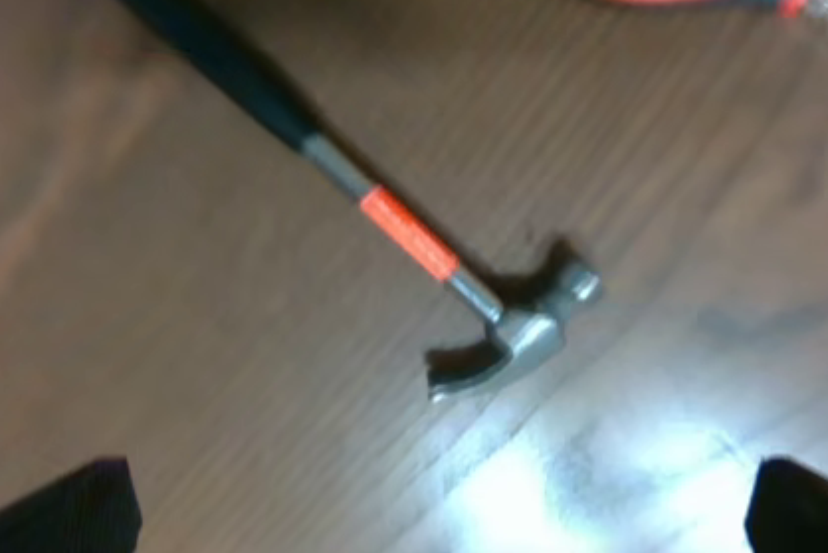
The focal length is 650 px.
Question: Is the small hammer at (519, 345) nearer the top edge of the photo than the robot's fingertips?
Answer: Yep.

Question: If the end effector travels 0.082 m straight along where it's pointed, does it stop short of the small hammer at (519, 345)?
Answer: yep

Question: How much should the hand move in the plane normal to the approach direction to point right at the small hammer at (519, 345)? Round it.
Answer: Move the gripper 0.03 m to the right and 0.04 m down.

